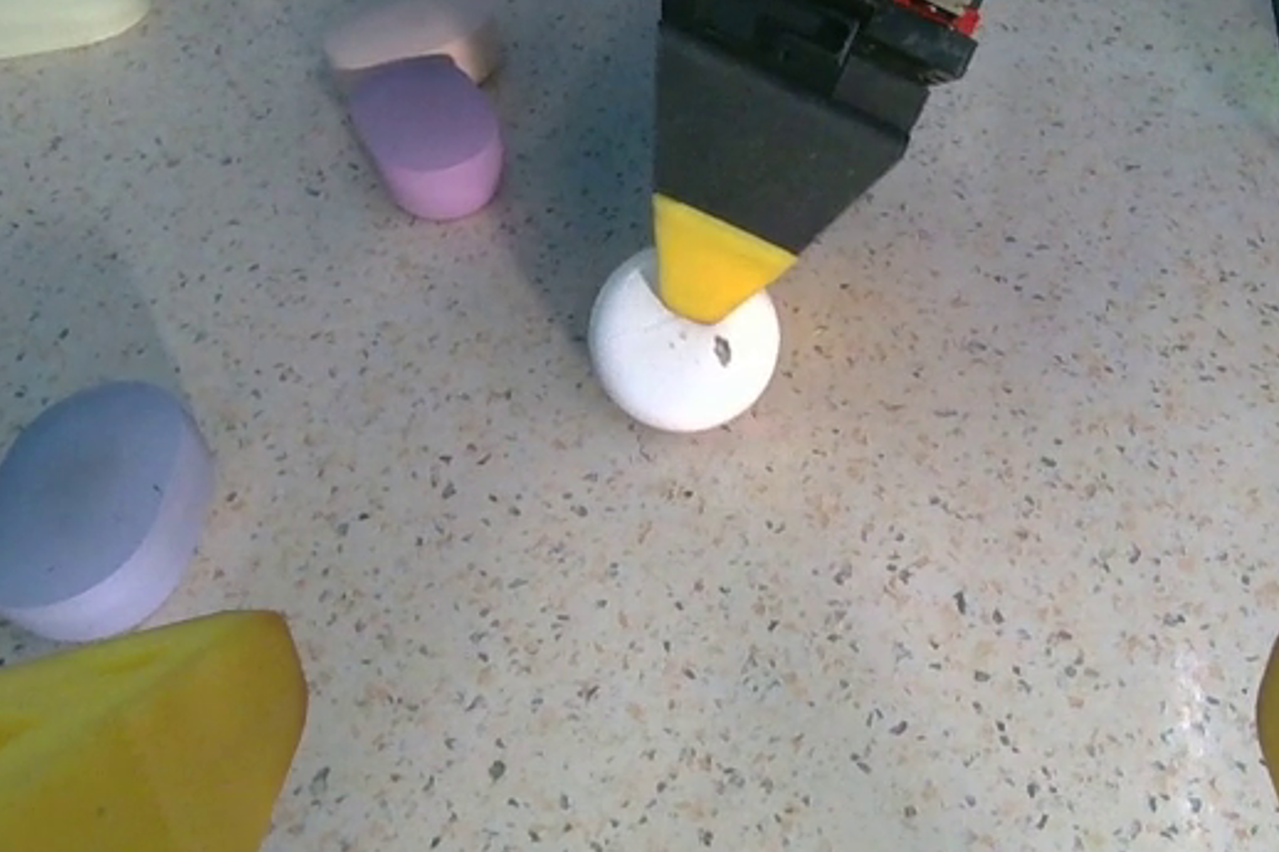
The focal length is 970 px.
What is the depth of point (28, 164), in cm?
31.9
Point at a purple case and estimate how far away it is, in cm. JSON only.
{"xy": [425, 142], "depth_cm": 29.3}
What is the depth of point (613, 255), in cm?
30.0
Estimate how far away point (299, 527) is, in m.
0.237
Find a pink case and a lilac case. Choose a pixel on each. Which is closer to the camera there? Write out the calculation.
Pink case: pixel (408, 35), depth ≈ 32.8 cm
Lilac case: pixel (87, 507), depth ≈ 21.0 cm
Depths: 21.0 < 32.8
Answer: lilac case
